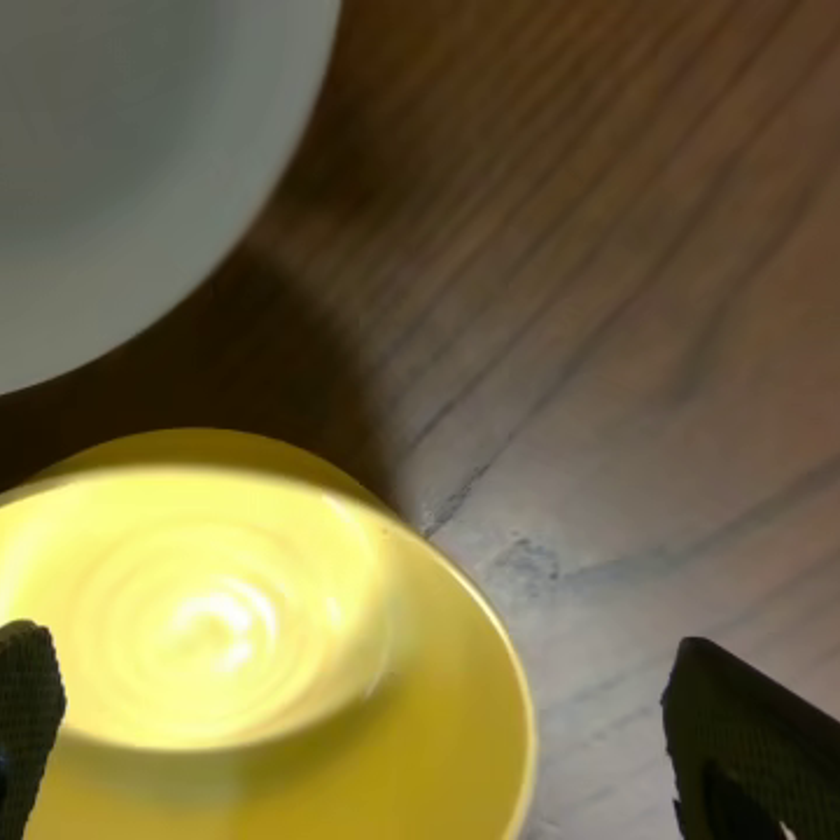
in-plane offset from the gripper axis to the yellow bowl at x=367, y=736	0.003 m right, 0.066 m down
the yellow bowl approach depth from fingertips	0.054 m
